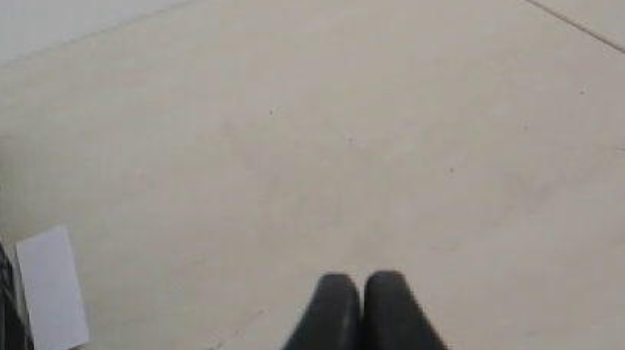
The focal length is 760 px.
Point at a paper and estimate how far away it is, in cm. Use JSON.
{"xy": [54, 302], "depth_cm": 39.9}
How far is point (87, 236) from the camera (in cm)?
44.1
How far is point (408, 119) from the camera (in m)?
0.484
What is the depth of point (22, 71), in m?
0.625
